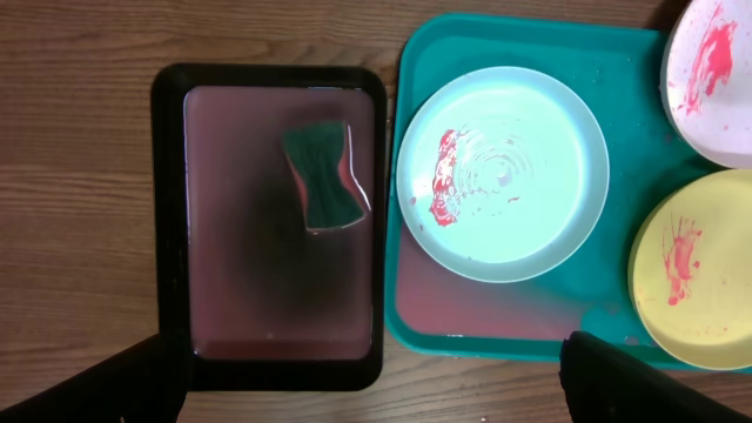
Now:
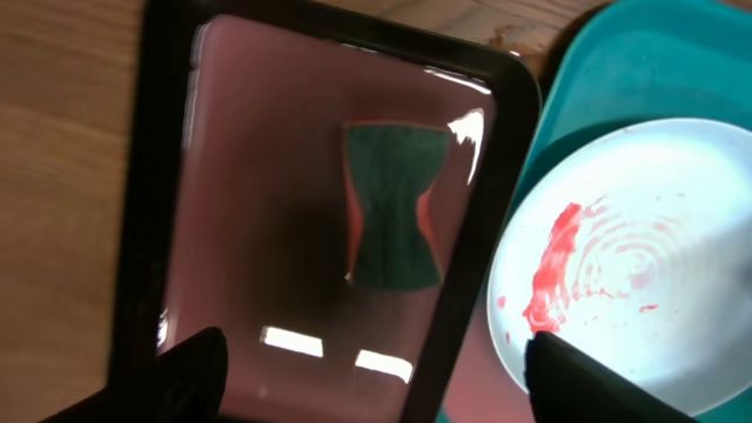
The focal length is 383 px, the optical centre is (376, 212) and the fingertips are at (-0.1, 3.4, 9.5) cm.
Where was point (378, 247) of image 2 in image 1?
[318, 201]
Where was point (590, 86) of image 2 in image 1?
[428, 71]
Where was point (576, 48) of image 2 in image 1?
[408, 54]
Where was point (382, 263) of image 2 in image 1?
[322, 211]
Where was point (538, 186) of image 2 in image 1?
[423, 119]
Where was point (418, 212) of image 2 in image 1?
[337, 171]
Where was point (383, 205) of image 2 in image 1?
[314, 174]
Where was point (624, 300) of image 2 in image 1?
[496, 195]
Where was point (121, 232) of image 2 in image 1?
[155, 240]
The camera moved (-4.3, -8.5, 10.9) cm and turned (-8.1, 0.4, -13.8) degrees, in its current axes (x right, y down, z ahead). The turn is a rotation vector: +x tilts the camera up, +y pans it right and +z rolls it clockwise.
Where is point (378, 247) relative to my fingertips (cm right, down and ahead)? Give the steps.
Match in image 1: (318, 201)
Lens distortion: small
Corrected for the turn = (318, 201) rotated by (8.1, -0.4, 13.8) degrees = (325, 133)
Shift in y = 133 - 247 = -114 px
Pixels from centre = 133 - 212 = -79 px
Depth = (focal length * move down - pixels from centre * move ahead) / shift = (383 * (-8.5) - (-79) * 10.9) / (-114) = (-3255.5 - (-861.1)) / (-114) = -2394.4 / (-114) = 21.0 cm
Right of the camera = (x - centre x) * depth / focal length = (378 - 376) * 21.0 / 383 = 0.1 cm
Down from the camera = (y - centre y) * depth / focal length = (247 - 212) * 21.0 / 383 = 1.9 cm
Offset = (right, down, depth) - fingertips = (0.1, 1.9, 21.0) - (-0.1, 3.4, 9.5) = (0.2, -1.5, 11.5) cm
Between the fingers? no
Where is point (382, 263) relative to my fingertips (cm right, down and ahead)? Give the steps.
Match in image 1: (322, 211)
Lens distortion: small
Corrected for the turn = (322, 211) rotated by (8.1, -0.4, 13.8) degrees = (327, 144)
Shift in y = 144 - 263 = -119 px
Pixels from centre = 144 - 212 = -68 px
Depth = (focal length * move down - pixels from centre * move ahead) / shift = (383 * (-8.5) - (-68) * 10.9) / (-119) = (-3255.5 - (-741.2)) / (-119) = -2514.3 / (-119) = 21.1 cm
Right of the camera = (x - centre x) * depth / focal length = (382 - 376) * 21.1 / 383 = 0.3 cm
Down from the camera = (y - centre y) * depth / focal length = (263 - 212) * 21.1 / 383 = 2.8 cm
Offset = (right, down, depth) - fingertips = (0.3, 2.8, 21.1) - (-0.1, 3.4, 9.5) = (0.4, -0.6, 11.6) cm
Between the fingers? no
